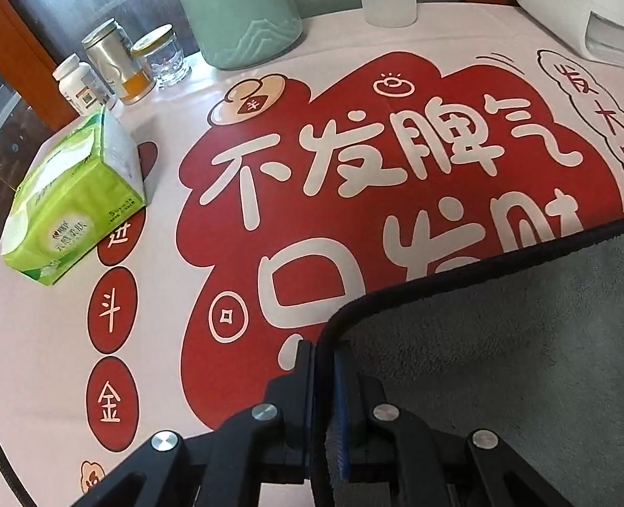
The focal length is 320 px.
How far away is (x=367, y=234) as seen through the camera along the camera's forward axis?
0.179 m

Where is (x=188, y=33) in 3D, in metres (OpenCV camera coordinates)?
(-0.145, -0.261, 0.293)

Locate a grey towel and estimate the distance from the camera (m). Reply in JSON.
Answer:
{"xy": [553, 359], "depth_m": 0.119}

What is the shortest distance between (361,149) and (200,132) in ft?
0.471

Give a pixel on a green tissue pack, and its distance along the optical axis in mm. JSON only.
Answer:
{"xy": [74, 208], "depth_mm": 188}

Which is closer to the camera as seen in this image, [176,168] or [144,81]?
[176,168]

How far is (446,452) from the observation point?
64 mm

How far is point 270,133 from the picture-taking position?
0.234 m

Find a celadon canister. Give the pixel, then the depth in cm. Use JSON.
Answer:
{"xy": [236, 5], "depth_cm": 22.4}

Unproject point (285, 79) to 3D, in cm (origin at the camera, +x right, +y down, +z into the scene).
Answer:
(-2.5, -16.0, 26.5)

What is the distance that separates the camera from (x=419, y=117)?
0.212 meters

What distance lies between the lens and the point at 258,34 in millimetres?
253

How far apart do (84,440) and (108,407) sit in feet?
0.134

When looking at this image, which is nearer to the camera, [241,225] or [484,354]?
[484,354]

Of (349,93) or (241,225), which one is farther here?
(349,93)

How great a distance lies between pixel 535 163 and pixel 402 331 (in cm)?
15.5

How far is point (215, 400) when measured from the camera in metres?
0.155

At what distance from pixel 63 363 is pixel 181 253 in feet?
0.462

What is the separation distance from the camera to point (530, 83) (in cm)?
21.2

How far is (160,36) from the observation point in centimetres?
26.3
